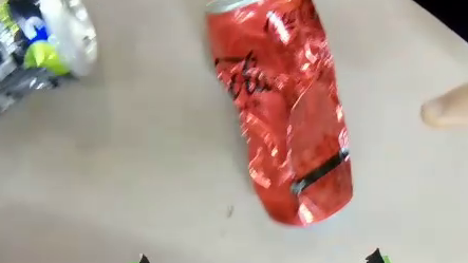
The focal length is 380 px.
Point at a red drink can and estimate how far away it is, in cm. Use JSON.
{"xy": [280, 101], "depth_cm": 18.0}
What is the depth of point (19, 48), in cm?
14.2
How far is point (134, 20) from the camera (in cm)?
18.8
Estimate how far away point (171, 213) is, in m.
0.233
